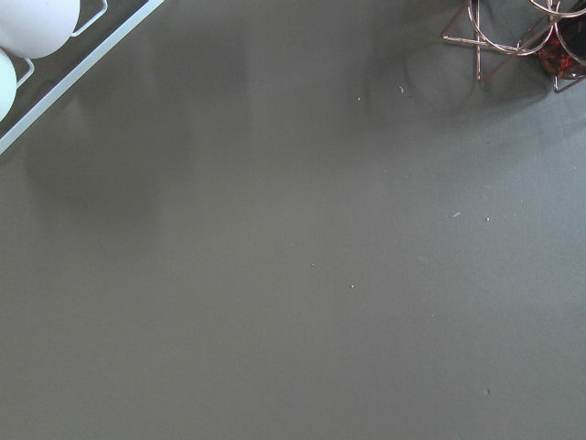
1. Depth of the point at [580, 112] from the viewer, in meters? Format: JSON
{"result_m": 0.455}
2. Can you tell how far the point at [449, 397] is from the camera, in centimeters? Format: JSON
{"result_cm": 39.3}
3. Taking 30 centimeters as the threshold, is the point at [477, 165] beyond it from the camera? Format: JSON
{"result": true}
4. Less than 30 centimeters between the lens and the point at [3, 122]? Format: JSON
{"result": false}
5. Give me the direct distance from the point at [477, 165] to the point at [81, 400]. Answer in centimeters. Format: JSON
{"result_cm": 42.3}
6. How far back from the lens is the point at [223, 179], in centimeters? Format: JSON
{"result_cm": 39.4}
